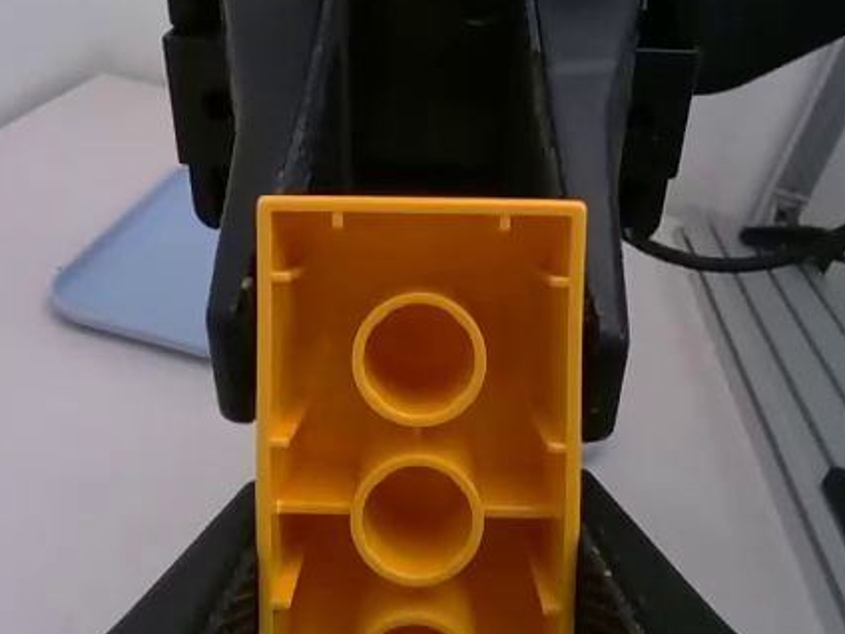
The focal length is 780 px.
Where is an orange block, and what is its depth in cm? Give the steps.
Position in the image: (421, 317)
Endpoints: (258, 450), (578, 450)
Size in pixels = 578 - 258 = 320 px
Real size: about 3.4 cm
Distance = focal length * real size / size in pixels = 780 * 3.4 / 320 = 8.3 cm
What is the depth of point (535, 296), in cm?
8.6
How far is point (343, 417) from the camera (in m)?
0.090
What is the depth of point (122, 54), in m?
0.893
